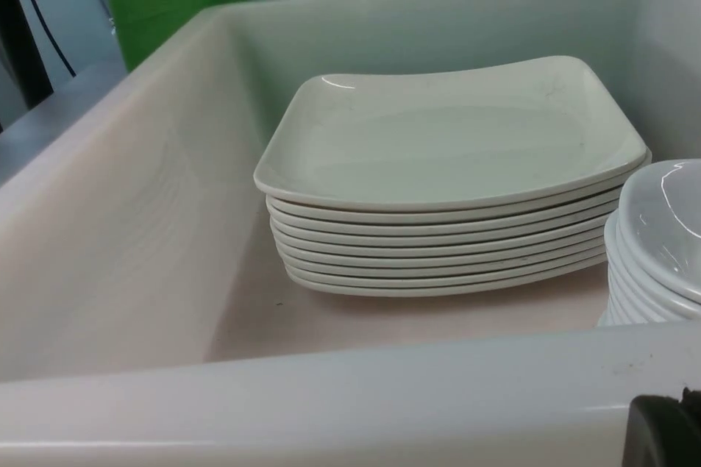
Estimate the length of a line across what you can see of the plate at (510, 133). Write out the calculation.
Actual span ≈ 22.8 cm
Opposite edges: (265, 152), (630, 123)
Span in the image = √((630 - 265)² + (152 - 123)²) = 366 px
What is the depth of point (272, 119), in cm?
58.5
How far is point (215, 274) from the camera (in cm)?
41.6
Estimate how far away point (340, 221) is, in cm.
36.3
